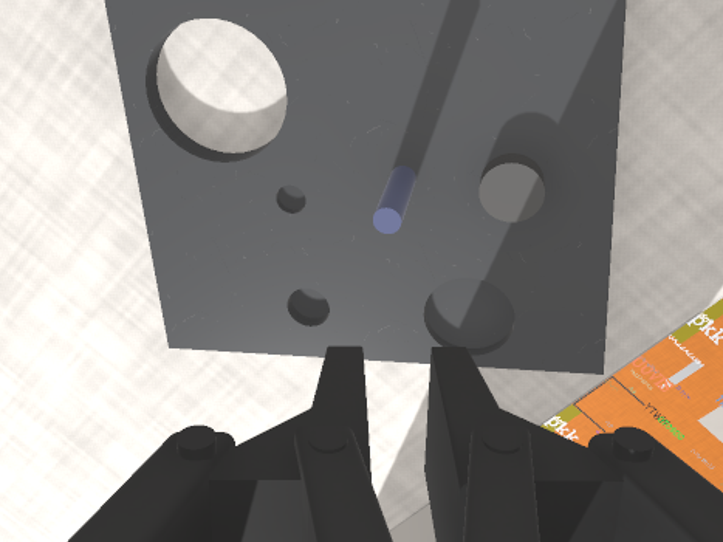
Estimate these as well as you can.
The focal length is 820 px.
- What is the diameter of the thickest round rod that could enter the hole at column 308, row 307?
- ~0.018 m
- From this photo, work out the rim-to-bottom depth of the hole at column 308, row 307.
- ~0.006 m
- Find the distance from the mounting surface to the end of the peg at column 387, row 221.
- ~0.037 m
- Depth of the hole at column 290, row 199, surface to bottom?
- ~0.003 m
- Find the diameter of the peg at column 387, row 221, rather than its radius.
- ~0.009 m
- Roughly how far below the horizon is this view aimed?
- ~59°
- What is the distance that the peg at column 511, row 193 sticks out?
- ~0.009 m
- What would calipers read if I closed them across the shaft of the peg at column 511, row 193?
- ~0.022 m
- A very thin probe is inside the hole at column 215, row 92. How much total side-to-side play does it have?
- ~0.054 m
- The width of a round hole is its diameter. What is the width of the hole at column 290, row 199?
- ~0.012 m
